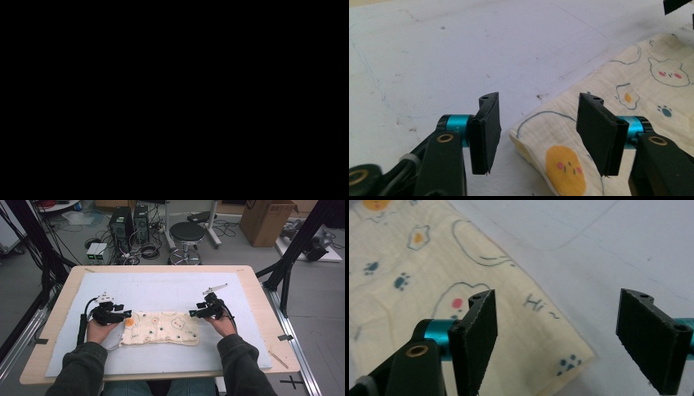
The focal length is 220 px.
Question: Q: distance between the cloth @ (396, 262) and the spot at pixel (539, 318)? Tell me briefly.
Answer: Roughly 15.5 cm in a straight line.

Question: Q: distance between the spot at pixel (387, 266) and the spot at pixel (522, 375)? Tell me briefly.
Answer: Roughly 17.1 cm in a straight line.

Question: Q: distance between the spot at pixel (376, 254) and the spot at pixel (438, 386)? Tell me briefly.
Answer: Roughly 22.7 cm in a straight line.

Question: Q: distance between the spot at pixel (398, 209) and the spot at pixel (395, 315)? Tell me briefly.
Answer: Roughly 14.0 cm in a straight line.

